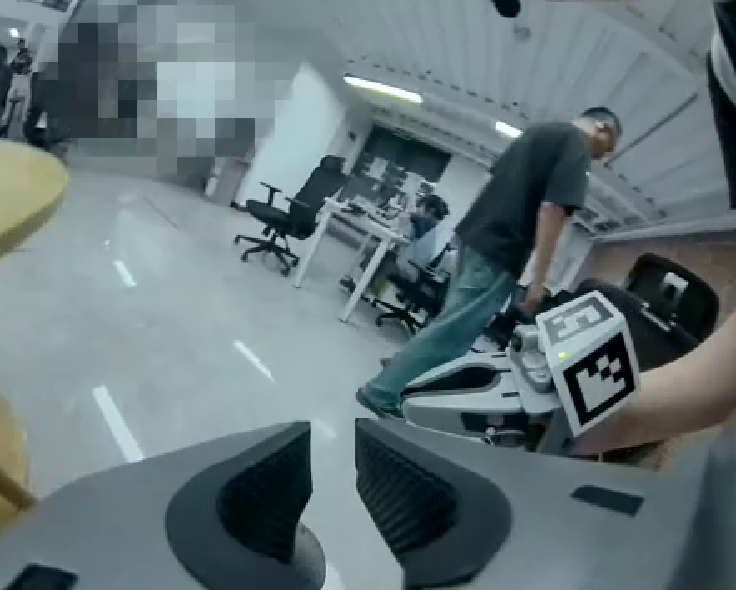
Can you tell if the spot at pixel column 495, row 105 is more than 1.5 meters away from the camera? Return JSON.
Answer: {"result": true}
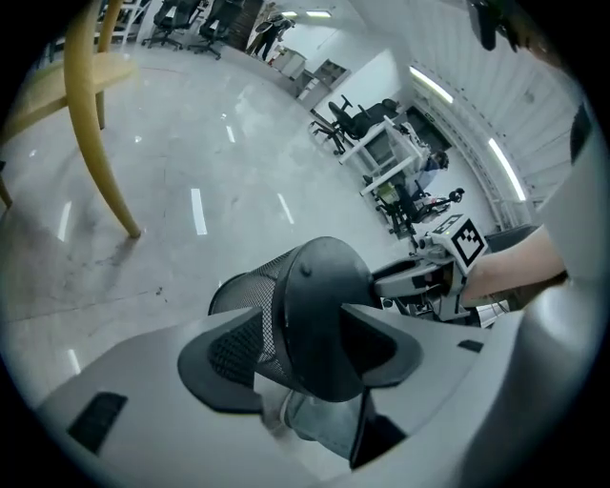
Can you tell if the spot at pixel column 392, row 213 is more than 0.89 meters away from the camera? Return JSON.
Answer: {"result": true}
